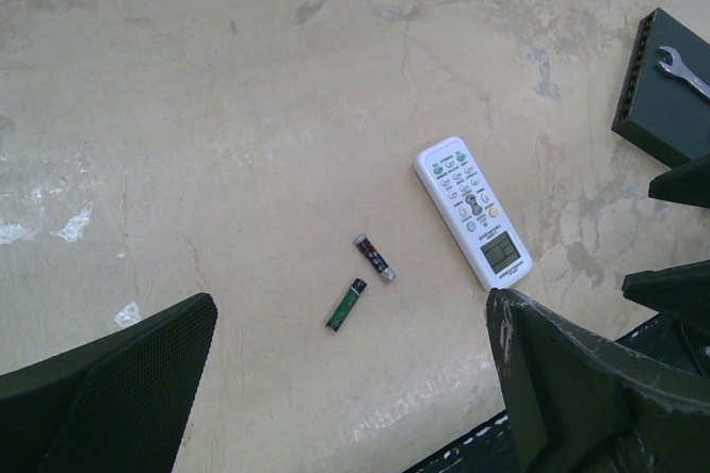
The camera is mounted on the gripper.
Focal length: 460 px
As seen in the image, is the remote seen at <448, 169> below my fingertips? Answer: no
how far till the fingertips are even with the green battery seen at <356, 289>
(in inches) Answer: approx. 4.4 inches
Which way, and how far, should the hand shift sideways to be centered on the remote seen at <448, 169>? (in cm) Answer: 6.4 centimetres right
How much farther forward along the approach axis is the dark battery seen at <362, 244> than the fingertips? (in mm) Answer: approx. 143 millimetres
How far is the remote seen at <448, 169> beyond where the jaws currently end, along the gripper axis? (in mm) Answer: approx. 202 millimetres
